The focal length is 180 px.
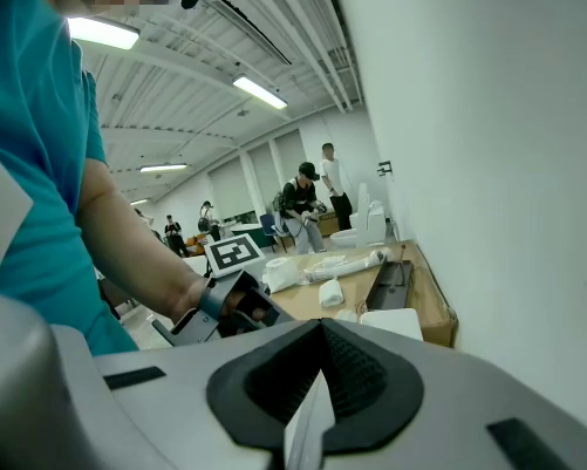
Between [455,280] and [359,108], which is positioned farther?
[359,108]

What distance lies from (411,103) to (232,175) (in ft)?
16.66

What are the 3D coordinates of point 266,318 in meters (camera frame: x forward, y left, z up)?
(0.177, 0.030, -0.087)

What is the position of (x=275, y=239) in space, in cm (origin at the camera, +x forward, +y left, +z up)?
(401.7, 39.9, -10.6)

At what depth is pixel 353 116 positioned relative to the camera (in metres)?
3.15

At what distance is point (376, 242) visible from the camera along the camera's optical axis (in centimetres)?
181.5

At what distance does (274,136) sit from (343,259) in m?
4.26

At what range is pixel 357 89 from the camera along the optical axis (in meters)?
2.29

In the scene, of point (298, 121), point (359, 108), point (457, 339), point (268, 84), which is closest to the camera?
point (457, 339)

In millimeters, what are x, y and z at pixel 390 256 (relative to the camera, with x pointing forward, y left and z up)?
(626, -380, -85)

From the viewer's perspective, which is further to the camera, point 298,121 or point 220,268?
point 298,121

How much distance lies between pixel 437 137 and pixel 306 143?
13.094 feet

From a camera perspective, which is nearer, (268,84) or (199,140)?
(268,84)

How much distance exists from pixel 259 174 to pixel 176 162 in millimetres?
2262

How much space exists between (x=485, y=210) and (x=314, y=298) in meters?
0.56

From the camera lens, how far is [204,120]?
9.587ft

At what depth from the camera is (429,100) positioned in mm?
236

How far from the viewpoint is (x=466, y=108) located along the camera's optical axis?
13.0 centimetres

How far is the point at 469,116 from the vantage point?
0.13m

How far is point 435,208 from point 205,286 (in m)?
0.53

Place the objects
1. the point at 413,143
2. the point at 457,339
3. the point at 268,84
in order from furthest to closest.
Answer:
the point at 268,84 > the point at 413,143 > the point at 457,339

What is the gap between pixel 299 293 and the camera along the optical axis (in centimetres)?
67.0

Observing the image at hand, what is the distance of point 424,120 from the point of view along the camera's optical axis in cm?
30.1
